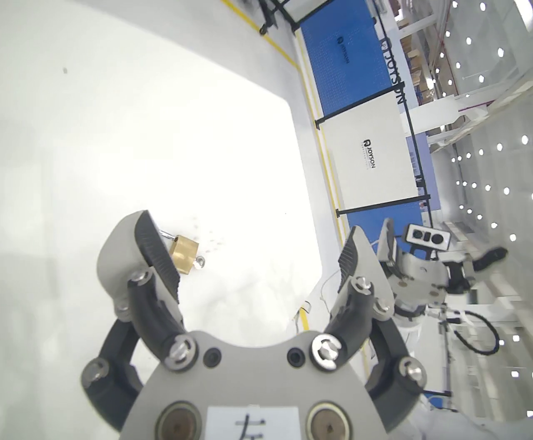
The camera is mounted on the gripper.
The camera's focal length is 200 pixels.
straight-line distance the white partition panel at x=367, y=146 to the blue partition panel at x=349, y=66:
42.1 inches.
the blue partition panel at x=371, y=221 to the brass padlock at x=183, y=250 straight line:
115.3 inches.
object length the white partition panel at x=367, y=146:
50.6 inches.
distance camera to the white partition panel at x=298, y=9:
96.5 inches.
